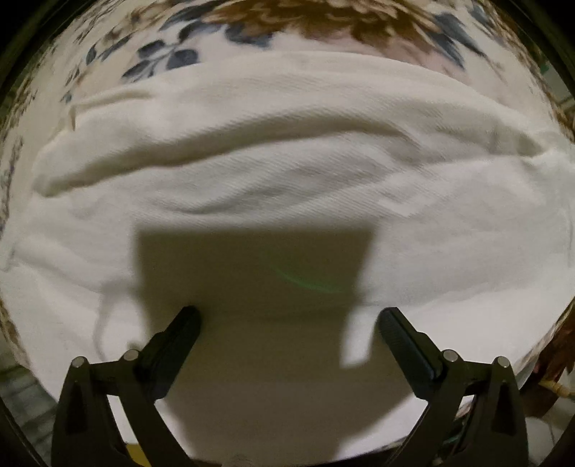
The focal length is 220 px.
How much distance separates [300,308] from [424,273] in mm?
68

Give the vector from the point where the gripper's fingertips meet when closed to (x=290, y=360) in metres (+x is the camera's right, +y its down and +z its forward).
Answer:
(0.001, 0.027, -0.026)

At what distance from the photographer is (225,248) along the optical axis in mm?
96

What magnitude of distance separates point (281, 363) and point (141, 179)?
11.8 cm

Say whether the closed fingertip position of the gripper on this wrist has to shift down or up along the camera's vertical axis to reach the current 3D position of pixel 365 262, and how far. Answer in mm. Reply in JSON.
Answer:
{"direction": "up", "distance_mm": 26}

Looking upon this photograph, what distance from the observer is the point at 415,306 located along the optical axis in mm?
104

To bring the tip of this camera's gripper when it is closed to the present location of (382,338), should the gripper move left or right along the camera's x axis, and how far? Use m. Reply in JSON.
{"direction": "right", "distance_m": 0.051}

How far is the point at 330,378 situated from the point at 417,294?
67 millimetres

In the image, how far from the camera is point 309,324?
103mm

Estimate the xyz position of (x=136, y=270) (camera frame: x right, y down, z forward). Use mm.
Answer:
(-81, 15, 97)

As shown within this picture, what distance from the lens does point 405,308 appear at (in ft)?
0.341

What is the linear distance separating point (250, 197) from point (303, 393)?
110mm

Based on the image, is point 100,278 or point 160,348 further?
point 100,278

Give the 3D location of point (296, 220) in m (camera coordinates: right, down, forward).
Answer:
(0.003, -0.009, 0.094)

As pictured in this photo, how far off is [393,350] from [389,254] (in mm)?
47

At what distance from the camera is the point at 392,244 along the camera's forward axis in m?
0.096

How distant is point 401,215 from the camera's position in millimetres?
93

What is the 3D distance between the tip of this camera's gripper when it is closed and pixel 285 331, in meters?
0.029

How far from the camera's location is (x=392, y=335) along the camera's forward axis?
0.091 metres

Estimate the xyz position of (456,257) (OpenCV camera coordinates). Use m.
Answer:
(0.094, 0.008, 0.098)

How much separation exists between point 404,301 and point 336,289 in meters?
0.041

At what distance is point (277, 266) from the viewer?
0.097 metres

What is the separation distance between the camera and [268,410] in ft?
0.352

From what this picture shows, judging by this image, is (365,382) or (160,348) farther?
(365,382)

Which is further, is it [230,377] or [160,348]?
[230,377]
